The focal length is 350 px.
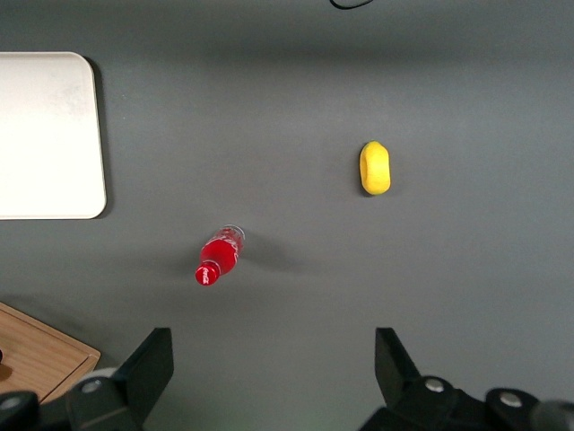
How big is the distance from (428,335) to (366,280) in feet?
0.539

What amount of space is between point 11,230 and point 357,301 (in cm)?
63.0

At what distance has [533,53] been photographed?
1.853 feet

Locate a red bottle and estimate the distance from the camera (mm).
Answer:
(217, 256), 462 mm

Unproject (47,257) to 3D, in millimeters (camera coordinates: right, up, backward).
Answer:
(-435, -74, -612)

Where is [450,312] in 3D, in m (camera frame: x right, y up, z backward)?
(0.297, -0.180, -0.641)

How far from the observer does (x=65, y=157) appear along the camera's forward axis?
0.582 meters

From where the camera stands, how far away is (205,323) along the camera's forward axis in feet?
2.095

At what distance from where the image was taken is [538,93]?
0.576m

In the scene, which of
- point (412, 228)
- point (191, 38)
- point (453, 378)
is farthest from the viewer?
point (453, 378)

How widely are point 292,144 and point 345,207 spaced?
0.469 ft

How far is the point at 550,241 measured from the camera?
620 mm

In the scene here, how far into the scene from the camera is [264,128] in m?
0.579

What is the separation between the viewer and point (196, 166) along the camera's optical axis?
1.932ft

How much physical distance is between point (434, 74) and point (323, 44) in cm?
19.0

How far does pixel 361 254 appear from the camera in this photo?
619mm

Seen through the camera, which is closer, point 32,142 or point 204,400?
point 32,142

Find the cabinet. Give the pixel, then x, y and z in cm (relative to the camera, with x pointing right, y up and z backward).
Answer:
(40,361), at (-41.0, -23.8, -56.0)

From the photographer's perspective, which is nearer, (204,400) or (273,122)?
(273,122)

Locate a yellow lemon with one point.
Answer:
(374, 169)
